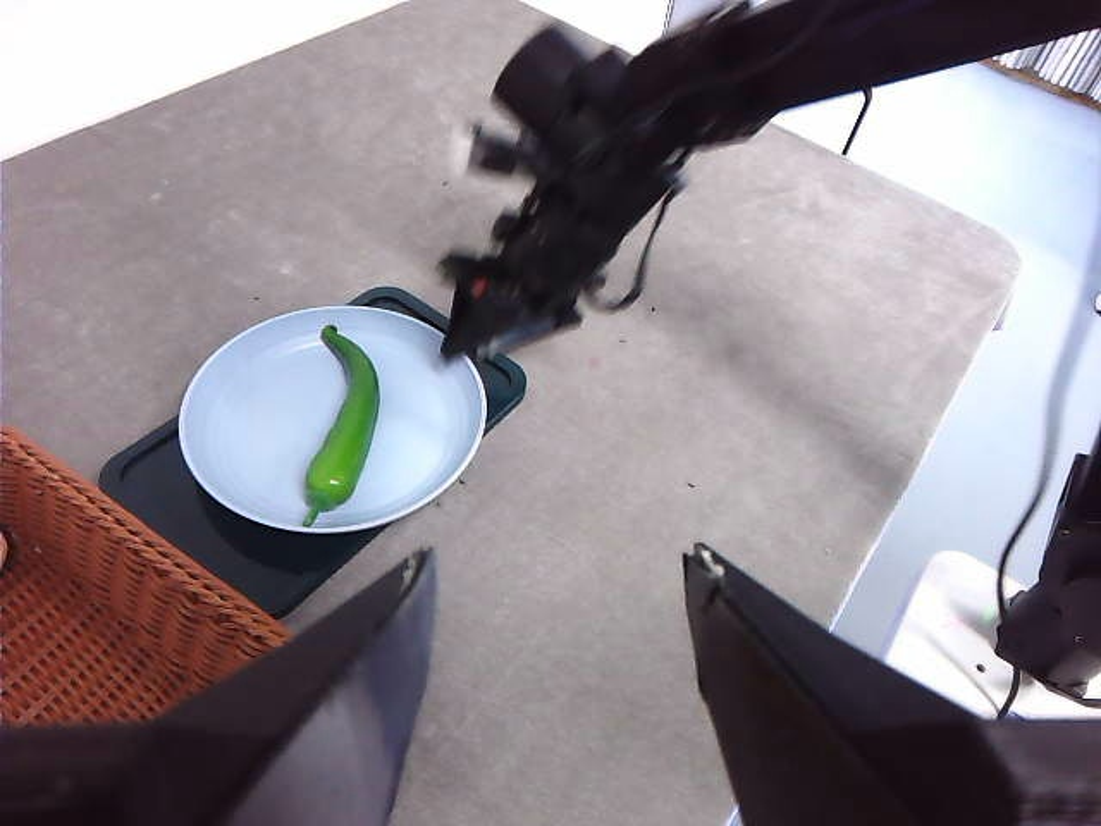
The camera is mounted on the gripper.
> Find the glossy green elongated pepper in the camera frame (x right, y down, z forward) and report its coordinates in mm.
[-147, 38, 504]
